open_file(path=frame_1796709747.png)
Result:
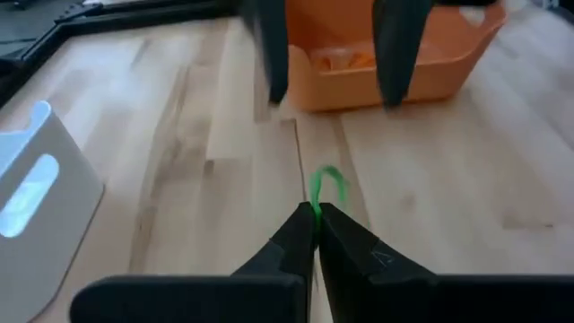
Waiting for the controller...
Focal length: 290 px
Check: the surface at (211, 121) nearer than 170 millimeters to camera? No.
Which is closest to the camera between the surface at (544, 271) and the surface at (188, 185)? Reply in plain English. Weighing the surface at (544, 271) against the surface at (188, 185) for camera distance, the nearer is the surface at (544, 271).
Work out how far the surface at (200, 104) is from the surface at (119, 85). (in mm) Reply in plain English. Measured in 3D, the distance from the surface at (200, 104) to the surface at (119, 85) is 126 millimeters.
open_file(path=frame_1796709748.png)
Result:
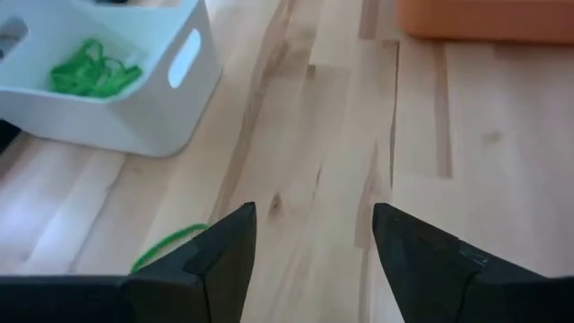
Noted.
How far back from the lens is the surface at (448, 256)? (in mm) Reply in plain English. The camera sees the surface at (448, 256) at a depth of 65 millimeters.
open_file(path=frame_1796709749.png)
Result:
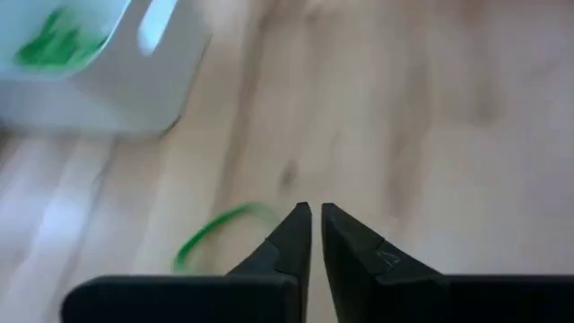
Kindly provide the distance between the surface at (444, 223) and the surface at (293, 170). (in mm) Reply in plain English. From the surface at (444, 223) to the surface at (293, 170) it is 94 millimeters.
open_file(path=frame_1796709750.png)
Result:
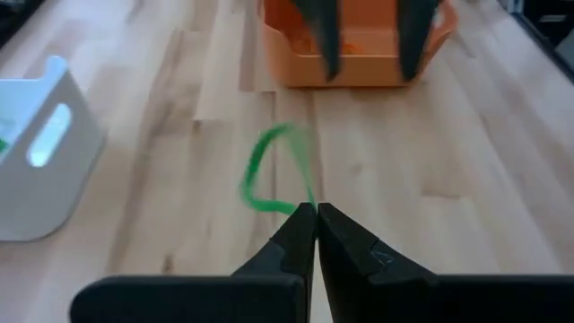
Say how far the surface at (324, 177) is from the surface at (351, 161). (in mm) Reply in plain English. The distance from the surface at (324, 177) to the surface at (351, 161) is 33 millimeters.
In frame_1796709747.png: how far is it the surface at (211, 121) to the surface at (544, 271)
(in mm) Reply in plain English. From the surface at (211, 121) to the surface at (544, 271) it is 291 millimeters.
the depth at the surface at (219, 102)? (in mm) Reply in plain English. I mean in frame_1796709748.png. The depth at the surface at (219, 102) is 281 millimeters.
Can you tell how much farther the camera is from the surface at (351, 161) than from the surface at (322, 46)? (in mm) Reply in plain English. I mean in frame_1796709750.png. The front-to-back separation from the surface at (322, 46) back to the surface at (351, 161) is 133 millimeters.
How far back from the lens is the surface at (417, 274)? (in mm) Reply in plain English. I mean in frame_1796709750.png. From the lens, the surface at (417, 274) is about 57 millimeters away.
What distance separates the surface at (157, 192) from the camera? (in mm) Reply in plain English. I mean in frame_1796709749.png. The surface at (157, 192) is at a depth of 203 millimeters.
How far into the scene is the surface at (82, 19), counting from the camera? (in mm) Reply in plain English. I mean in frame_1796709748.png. Looking through the camera, the surface at (82, 19) is about 300 millimeters away.
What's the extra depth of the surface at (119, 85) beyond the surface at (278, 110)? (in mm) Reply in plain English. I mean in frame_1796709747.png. From the viewpoint, the surface at (119, 85) is farther than the surface at (278, 110) by approximately 61 millimeters.
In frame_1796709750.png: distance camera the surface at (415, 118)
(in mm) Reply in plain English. The estimated depth of the surface at (415, 118) from the camera is 314 millimeters.
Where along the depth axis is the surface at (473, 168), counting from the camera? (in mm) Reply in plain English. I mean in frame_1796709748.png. The surface at (473, 168) is at a depth of 219 millimeters.
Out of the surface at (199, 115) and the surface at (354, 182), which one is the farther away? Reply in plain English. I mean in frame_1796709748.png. In terms of distance to the camera, between the surface at (199, 115) and the surface at (354, 182) the larger belongs to the surface at (199, 115).
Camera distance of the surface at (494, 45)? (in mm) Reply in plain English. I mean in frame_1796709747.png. As far as I can tell, the surface at (494, 45) is 353 millimeters from the camera.
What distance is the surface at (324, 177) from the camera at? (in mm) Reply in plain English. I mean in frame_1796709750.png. The surface at (324, 177) sits 270 millimeters from the camera.
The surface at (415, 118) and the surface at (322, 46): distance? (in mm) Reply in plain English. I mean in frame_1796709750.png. A straight line from the surface at (415, 118) to the surface at (322, 46) would be 206 millimeters long.
